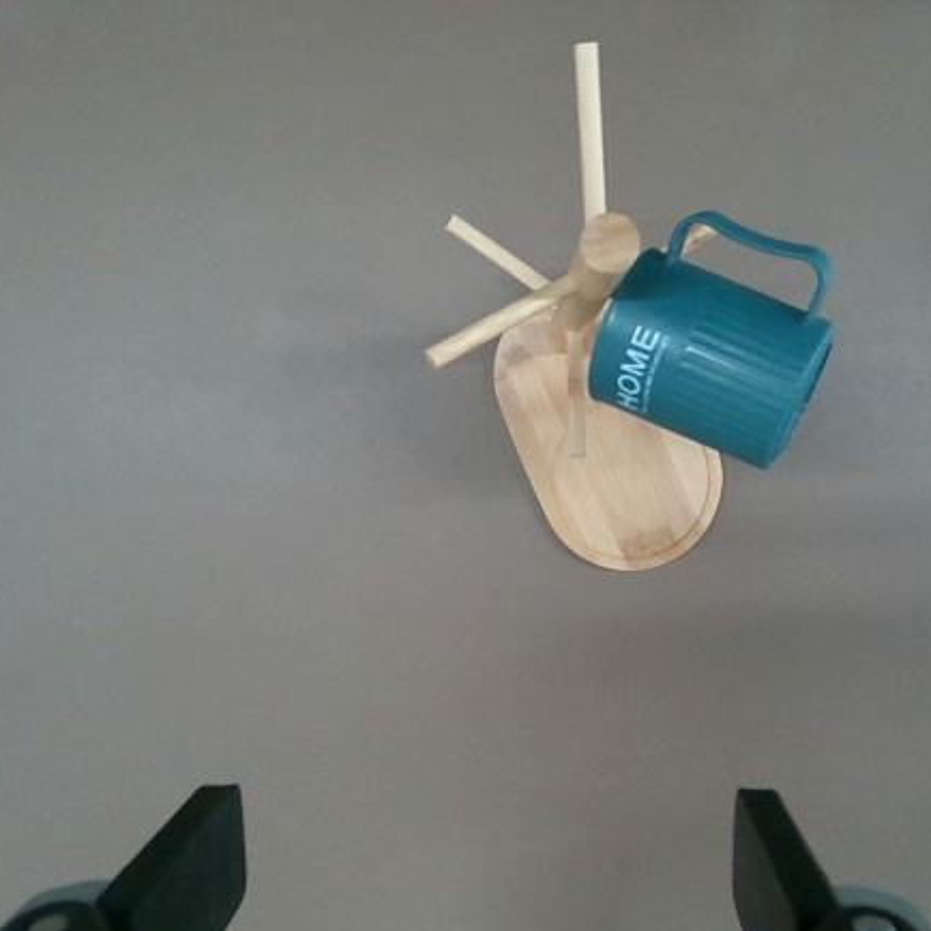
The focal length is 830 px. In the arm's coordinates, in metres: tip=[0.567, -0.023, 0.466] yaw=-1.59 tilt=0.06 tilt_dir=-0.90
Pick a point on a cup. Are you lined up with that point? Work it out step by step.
Cup: at (702, 355)
Where the gripper would land: (499, 576)
Error right in the image ≈ 0.095 m
Error up in the image ≈ 0.126 m
Image right, in the arm's axes = (cos(yaw), sin(yaw)) = (cos(-1.59), sin(-1.59)) = (-0.019, -1.000)
Image up, in the arm's axes = (-sin(yaw), cos(yaw)) = (1.000, -0.019)
Move = error right × image right + error up × image up = 0.095 × (-0.019, -1.000) + 0.126 × (1.000, -0.019) = (0.124, -0.097) m
Goal = tip + move = (0.567, -0.023) + (0.124, -0.097) = (0.691, -0.120) m
Length of the move = √(0.124² + (-0.097)²) = 0.157 m
Lined up (within 0.02 m)? 0.157 ≥ 0.02, so no
